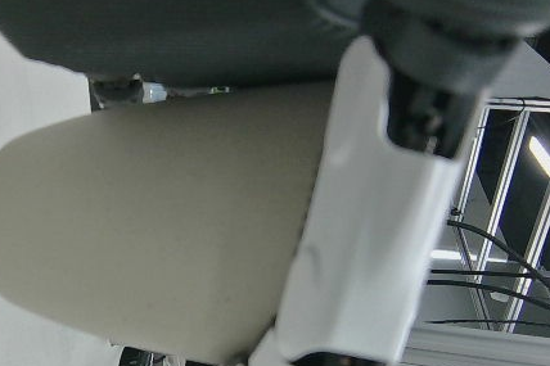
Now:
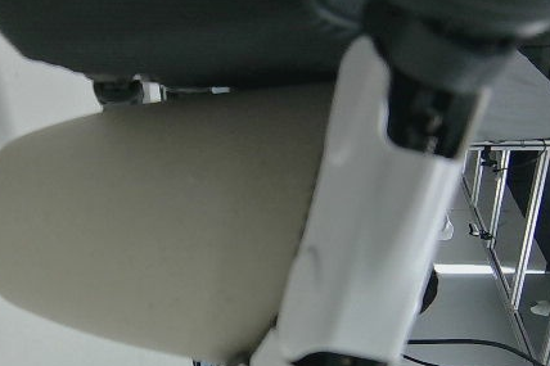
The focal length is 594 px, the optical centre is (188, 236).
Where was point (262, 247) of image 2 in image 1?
moved
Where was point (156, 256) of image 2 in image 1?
moved
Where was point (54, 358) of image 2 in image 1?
out of view
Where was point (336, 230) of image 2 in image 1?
moved
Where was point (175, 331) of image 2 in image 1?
moved
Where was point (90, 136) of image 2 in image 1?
moved
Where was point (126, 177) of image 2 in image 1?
moved
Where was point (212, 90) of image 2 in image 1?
moved
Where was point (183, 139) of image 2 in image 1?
moved
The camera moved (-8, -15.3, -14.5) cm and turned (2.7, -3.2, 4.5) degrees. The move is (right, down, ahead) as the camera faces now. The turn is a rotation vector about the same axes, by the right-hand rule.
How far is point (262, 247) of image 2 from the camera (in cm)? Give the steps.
In image 1: it moved, so can't triangulate
Estimated depth ≈ 10.5 cm
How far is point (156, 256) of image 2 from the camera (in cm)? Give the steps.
In image 1: it moved, so can't triangulate
Estimated depth ≈ 11.6 cm
